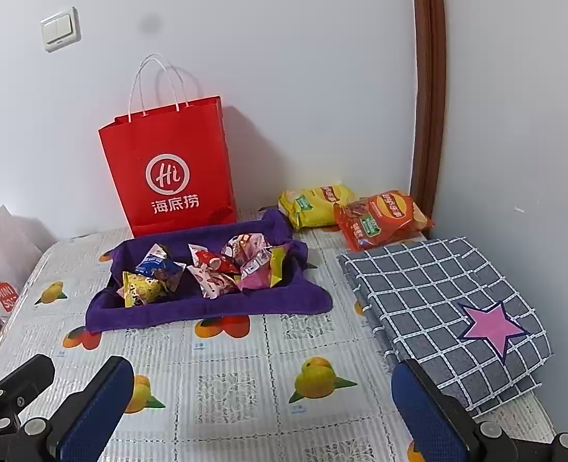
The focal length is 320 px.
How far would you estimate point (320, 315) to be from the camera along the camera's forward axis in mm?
469

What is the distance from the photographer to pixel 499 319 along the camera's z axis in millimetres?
392

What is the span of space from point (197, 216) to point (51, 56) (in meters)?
0.517

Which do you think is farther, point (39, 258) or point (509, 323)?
point (39, 258)

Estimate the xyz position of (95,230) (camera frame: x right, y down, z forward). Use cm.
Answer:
(-48.4, -1.4, 72.3)

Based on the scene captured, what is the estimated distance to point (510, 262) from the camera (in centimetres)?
52.2

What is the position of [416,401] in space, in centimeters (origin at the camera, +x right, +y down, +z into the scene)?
(4.6, 5.6, 9.1)

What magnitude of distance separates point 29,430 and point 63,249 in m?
0.790

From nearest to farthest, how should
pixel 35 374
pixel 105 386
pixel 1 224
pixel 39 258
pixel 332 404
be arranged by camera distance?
1. pixel 105 386
2. pixel 35 374
3. pixel 332 404
4. pixel 1 224
5. pixel 39 258

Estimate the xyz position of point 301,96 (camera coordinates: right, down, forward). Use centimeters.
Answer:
(4.2, -29.8, 66.1)

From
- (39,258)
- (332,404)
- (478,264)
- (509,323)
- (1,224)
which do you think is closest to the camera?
(332,404)

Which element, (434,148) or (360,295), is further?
(434,148)

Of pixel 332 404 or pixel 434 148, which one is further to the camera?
pixel 434 148

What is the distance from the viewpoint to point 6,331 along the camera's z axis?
1.423 ft

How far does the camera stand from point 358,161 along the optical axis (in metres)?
0.763

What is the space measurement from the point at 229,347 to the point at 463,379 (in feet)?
1.054

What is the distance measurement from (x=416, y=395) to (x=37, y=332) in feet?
2.037

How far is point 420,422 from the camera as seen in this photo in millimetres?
84

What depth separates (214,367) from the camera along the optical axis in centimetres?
39.4

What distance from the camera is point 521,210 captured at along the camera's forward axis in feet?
1.577

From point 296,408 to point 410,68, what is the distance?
0.743 m

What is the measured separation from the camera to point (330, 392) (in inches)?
13.99

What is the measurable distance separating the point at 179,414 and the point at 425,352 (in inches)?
12.61
